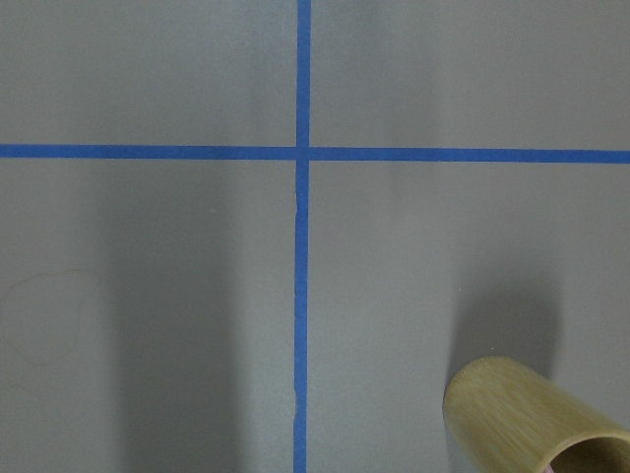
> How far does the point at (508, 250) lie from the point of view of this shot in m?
roughly 0.348 m
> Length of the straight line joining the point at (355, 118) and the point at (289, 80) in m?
roughly 0.057 m
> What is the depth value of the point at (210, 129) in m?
roughly 0.340 m
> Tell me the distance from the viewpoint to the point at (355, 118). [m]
roughly 0.342 m
